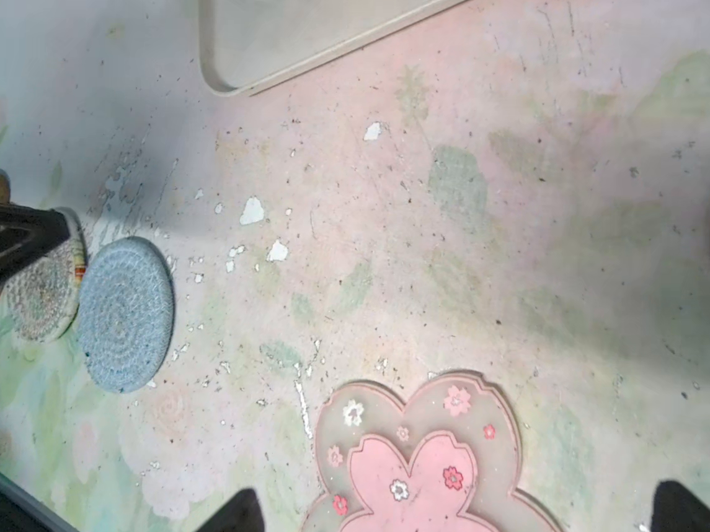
Is the pink coaster seen at column 421, row 510 or point column 681, row 407 the nearer one?
It looks like point column 681, row 407 is nearer.

Tell me which of point column 520, row 283 and point column 625, row 313 sits nearer to the lens.
Closer: point column 625, row 313

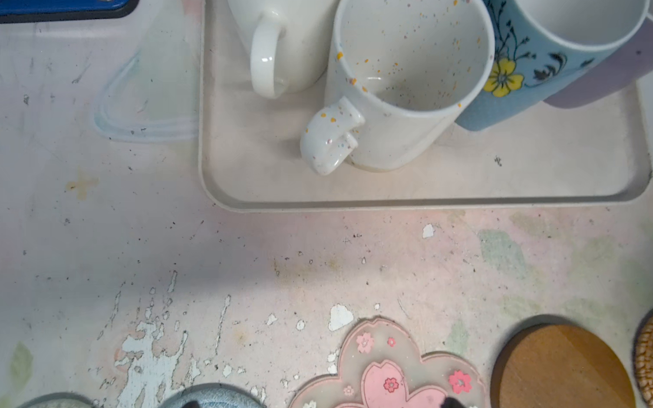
Is the tray seen at column 409, row 204 or the plain white cup seen at column 286, row 17 the nearer one?
It looks like the plain white cup is nearer.

Tell me which of point column 531, row 153 and the light blue flowered cup seen at column 544, row 40 sits nearer to the lens.
Closer: the light blue flowered cup seen at column 544, row 40

